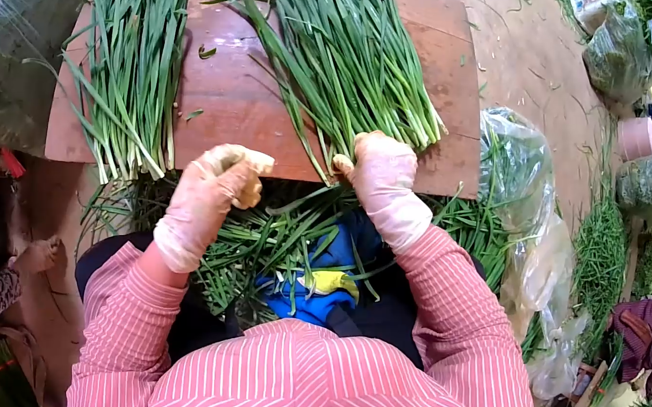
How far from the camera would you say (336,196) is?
0.522 meters

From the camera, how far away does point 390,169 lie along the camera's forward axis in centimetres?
34.4

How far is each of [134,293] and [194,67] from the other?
1.084 ft

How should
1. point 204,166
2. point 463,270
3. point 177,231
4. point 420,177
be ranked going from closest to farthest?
point 177,231 → point 204,166 → point 463,270 → point 420,177

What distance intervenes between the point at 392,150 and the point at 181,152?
28.8 cm

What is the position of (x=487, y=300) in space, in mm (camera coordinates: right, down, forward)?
(190, 112, 300)

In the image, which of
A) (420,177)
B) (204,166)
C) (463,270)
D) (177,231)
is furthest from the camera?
(420,177)

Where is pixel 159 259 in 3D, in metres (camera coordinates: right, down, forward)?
(-0.147, 0.051, 0.235)

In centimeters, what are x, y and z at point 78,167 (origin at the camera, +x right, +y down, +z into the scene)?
(-70.1, -10.3, 63.3)

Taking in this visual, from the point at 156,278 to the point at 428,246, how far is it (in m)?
0.286

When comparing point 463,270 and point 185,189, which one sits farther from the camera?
point 463,270

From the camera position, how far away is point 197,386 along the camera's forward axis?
8.49 inches

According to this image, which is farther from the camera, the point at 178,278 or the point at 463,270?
the point at 463,270

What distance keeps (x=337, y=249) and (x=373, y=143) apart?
0.653 ft

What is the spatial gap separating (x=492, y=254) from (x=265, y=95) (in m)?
0.650

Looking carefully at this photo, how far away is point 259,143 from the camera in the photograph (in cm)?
41.4

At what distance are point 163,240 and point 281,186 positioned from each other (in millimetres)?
308

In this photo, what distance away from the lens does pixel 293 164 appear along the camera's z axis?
42.5 centimetres

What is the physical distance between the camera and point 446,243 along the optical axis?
0.326 meters

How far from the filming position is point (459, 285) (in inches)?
12.17

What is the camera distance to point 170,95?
1.227 feet

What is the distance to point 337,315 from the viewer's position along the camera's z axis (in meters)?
0.458
